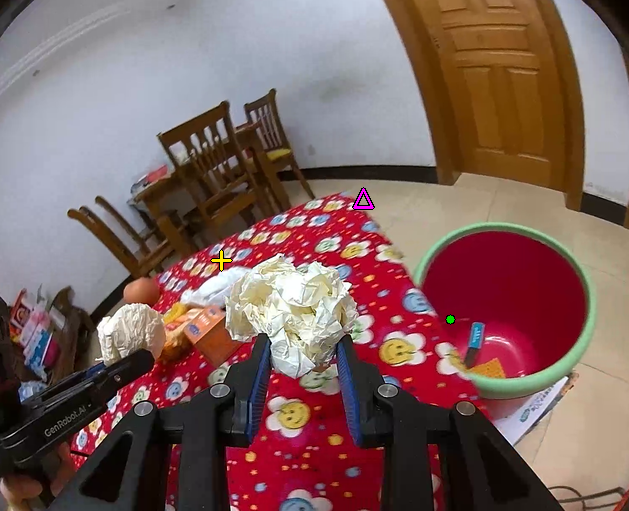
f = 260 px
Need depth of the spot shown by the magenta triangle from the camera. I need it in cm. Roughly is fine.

173 cm.

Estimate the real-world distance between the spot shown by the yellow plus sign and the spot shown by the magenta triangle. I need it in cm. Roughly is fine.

142 cm.

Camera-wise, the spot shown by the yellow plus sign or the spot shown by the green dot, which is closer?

The spot shown by the green dot.

